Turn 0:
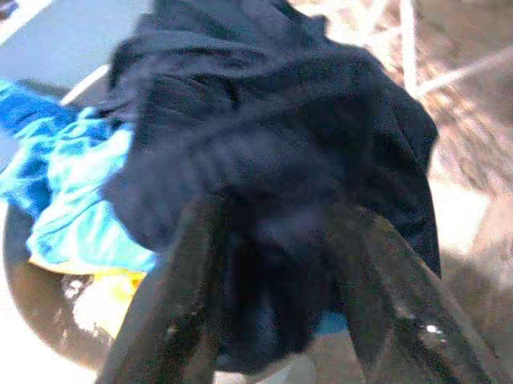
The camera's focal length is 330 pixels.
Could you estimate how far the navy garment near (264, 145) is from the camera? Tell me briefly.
About 11 cm.
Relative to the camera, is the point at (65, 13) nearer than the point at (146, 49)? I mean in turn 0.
No.
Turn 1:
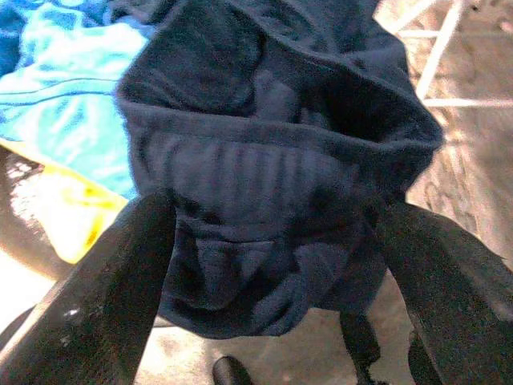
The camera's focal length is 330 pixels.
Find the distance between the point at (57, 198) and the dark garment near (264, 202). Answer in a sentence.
My estimate is 17 cm.
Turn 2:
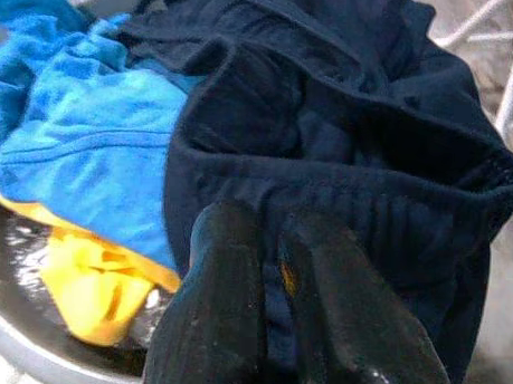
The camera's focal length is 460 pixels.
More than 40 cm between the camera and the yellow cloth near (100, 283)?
No.
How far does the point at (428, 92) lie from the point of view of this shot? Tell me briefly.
Approximately 24 cm.
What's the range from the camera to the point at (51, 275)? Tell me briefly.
Roughly 24 cm from the viewpoint.
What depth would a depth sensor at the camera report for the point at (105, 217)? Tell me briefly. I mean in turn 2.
22 cm or so.
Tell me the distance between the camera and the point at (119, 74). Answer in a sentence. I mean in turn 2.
The point at (119, 74) sits about 26 cm away.
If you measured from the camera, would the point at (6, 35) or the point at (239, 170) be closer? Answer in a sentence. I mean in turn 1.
The point at (239, 170) is closer to the camera.
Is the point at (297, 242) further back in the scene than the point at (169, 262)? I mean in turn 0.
Yes.
